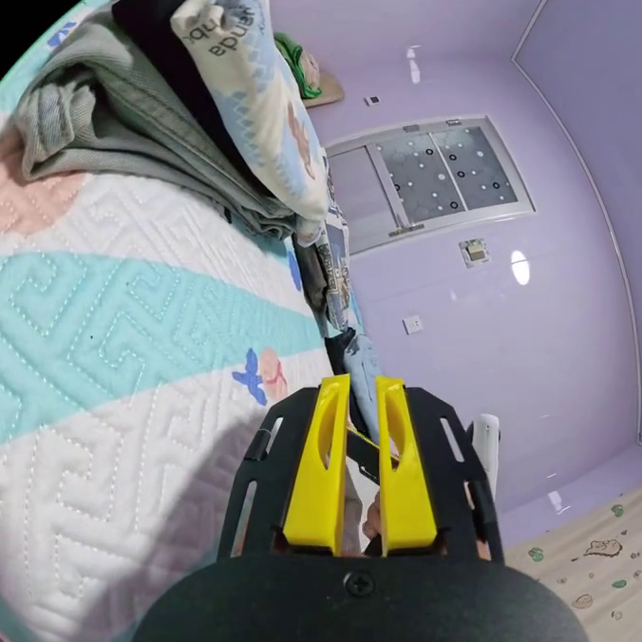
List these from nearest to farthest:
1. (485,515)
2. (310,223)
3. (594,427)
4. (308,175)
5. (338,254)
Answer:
(485,515), (308,175), (310,223), (338,254), (594,427)

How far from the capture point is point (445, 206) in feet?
5.790

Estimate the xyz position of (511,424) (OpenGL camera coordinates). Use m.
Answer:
(1.390, -0.710, -1.518)

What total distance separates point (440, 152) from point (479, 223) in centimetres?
68.8

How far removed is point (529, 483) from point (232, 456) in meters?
2.448

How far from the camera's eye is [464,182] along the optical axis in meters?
1.747

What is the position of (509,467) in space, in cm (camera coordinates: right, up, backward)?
(143.8, -108.5, -148.8)

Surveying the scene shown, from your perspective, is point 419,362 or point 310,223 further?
point 419,362

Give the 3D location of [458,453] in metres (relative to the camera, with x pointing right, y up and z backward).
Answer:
(0.046, -0.043, -0.073)

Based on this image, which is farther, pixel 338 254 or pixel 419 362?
pixel 419 362

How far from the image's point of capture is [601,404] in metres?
1.332

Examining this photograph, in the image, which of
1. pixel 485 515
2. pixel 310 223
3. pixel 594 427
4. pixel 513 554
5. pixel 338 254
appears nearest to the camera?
pixel 485 515

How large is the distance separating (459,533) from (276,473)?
0.056 meters

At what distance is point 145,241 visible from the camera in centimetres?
15.0

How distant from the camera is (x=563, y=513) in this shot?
1.074 meters

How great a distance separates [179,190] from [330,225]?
0.427 m

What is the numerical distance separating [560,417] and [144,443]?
2431 mm

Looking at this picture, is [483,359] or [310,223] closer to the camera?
[310,223]

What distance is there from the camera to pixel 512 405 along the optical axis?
152.9 centimetres

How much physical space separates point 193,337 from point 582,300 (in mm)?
2459

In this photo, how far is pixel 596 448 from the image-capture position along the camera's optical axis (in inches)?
51.10

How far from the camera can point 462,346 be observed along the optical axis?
64.83 inches

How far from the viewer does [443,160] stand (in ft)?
5.902
